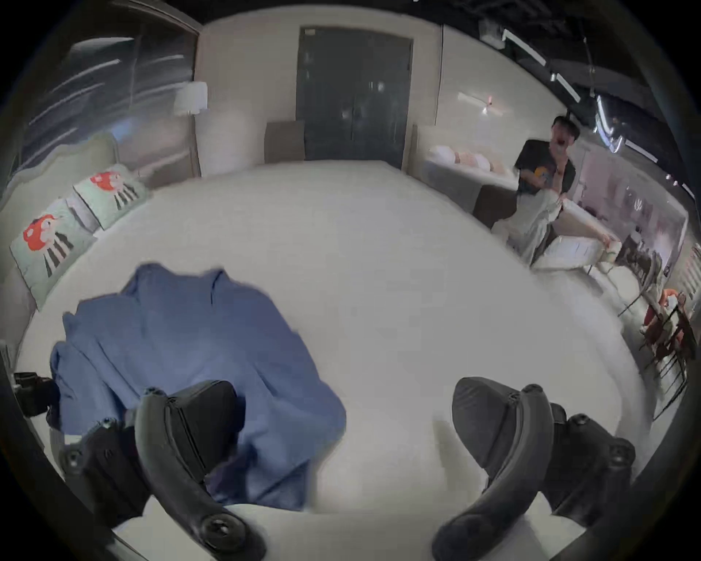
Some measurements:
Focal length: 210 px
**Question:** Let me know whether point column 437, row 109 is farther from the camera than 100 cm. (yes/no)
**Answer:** yes

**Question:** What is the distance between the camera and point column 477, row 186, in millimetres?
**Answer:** Approximately 1401 mm.

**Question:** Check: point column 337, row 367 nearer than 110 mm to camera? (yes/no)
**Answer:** no

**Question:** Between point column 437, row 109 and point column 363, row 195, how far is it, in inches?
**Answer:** roughly 111.8 in

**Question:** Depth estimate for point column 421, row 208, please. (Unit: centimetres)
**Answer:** 50.9 cm.

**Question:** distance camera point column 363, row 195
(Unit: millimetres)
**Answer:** 556 mm, roughly.

